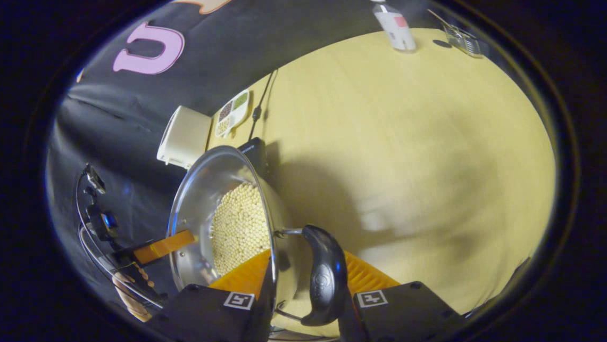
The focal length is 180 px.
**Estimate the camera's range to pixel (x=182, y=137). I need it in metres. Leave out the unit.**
0.469

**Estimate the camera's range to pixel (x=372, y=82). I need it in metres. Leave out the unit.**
0.273

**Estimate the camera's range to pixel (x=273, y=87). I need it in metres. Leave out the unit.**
0.439

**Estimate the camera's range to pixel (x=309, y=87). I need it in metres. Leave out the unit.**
0.360

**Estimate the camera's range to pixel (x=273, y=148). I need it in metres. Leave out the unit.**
0.356

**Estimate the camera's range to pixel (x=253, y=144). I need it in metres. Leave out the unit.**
0.307

